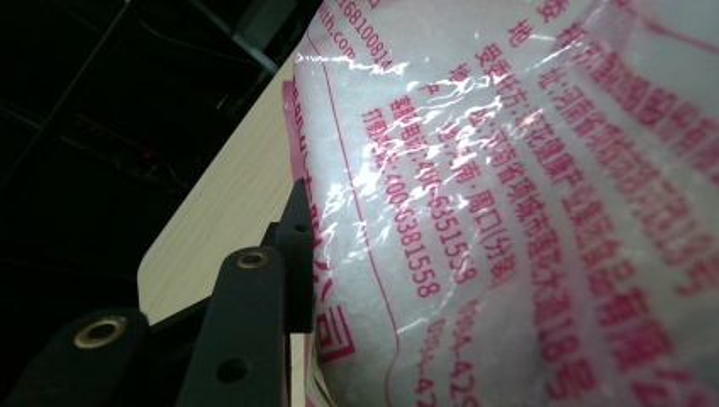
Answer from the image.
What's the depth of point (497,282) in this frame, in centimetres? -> ~6.9 centimetres
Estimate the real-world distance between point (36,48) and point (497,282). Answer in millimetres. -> ~1873 millimetres
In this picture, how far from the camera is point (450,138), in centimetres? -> ~8.7 centimetres
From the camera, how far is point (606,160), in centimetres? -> ~6.9 centimetres
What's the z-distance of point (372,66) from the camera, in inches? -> ~4.0 inches
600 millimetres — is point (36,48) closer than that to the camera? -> no
